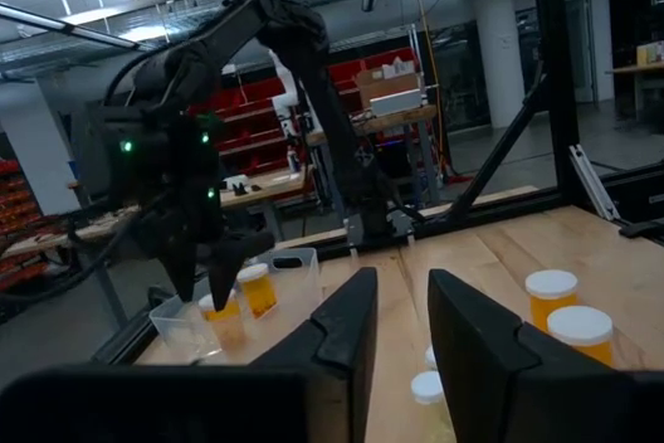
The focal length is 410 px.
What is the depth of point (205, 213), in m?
0.421
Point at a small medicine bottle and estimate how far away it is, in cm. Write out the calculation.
Position in the image: (550, 283)
Edges: (531, 302), (576, 298)
Span in the image = √((576 − 531)² + (302 − 298)²) = 45 px
True span ≈ 3.8 cm
Distance = focal length × true span / span in the image = 410 × 3.8 / 45 = 34.6 cm
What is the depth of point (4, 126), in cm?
457.2
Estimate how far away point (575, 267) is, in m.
0.519
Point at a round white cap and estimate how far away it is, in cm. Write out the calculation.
Position in the image: (426, 385)
Edges: (423, 372), (430, 403)
Span in the image = √((430 − 423)² + (403 − 372)²) = 32 px
True span ≈ 2.2 cm
Distance = focal length × true span / span in the image = 410 × 2.2 / 32 = 28.2 cm
